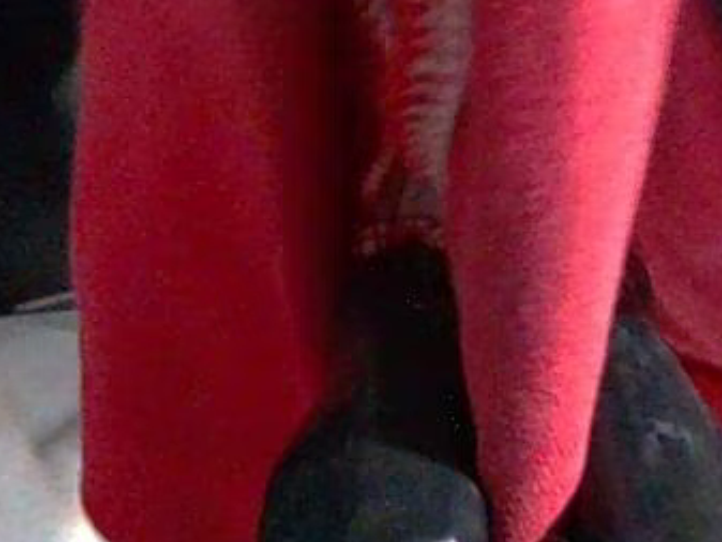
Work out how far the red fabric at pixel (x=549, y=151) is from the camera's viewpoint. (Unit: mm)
Around 53 millimetres.
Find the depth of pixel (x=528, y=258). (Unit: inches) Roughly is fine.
I'd say 2 inches.
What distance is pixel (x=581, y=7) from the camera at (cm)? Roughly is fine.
5 centimetres, roughly.
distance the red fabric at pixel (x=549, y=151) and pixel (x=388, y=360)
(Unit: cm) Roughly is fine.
They're about 2 centimetres apart.
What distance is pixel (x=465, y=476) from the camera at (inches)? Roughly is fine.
Looks like 2 inches.
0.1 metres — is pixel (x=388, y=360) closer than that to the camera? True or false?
True
